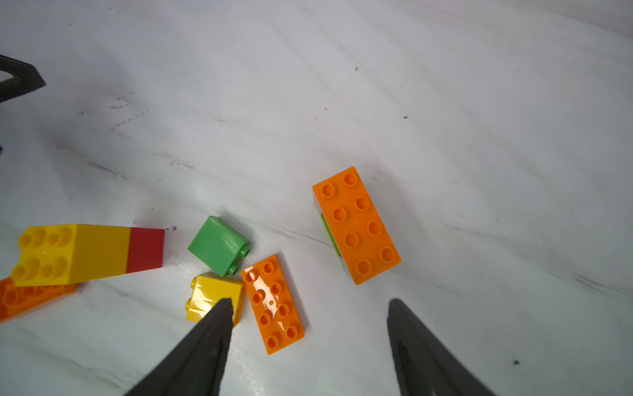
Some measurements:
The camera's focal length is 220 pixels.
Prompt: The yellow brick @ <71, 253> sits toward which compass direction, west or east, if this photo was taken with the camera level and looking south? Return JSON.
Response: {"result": "east"}

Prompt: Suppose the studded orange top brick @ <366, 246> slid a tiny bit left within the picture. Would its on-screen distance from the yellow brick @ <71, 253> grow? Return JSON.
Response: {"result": "no"}

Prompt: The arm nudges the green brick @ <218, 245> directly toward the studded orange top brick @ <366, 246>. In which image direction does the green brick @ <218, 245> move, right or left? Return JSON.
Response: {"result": "right"}

